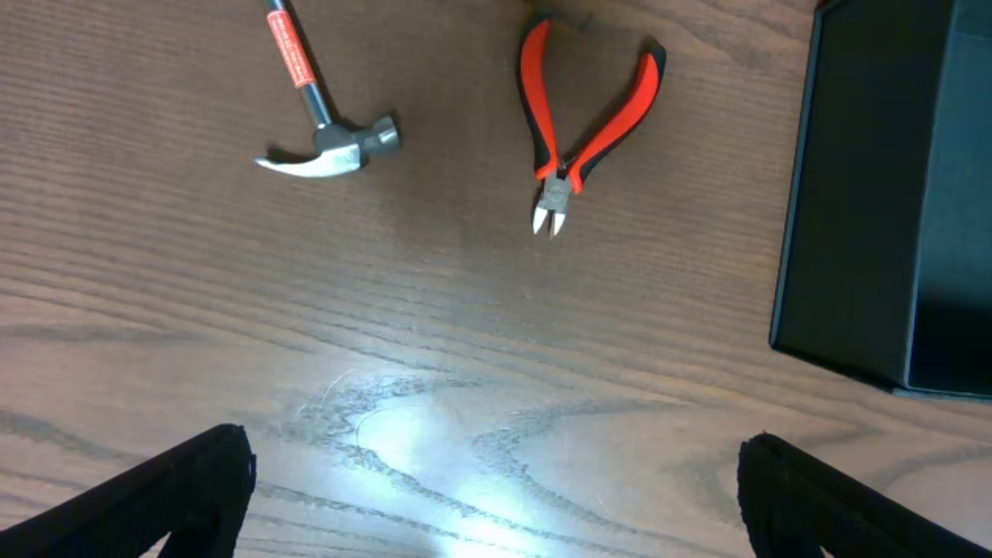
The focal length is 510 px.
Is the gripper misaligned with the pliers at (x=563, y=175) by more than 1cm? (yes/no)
Yes
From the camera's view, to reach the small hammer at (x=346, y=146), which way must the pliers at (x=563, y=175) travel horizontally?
left
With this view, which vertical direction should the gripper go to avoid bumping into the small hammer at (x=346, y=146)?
down
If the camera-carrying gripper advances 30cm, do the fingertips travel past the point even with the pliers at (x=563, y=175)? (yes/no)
Yes
